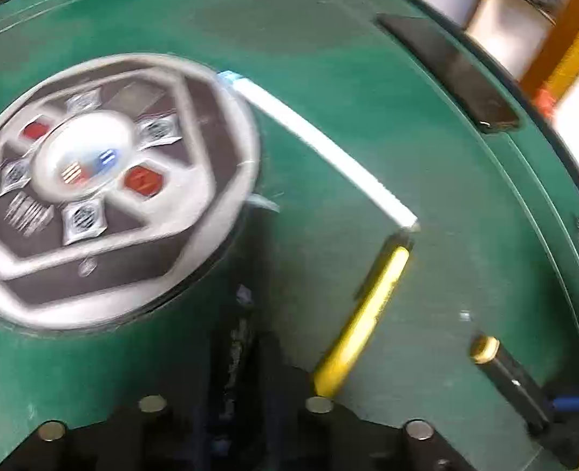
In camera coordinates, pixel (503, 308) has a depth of 16.2 centimetres.
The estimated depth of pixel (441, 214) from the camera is 18.0 centimetres.
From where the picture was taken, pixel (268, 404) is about 7.8 centimetres away.
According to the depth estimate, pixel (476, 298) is 16.0 centimetres from the camera.
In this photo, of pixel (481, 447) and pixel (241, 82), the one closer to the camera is pixel (481, 447).
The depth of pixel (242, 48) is 21.7 centimetres.
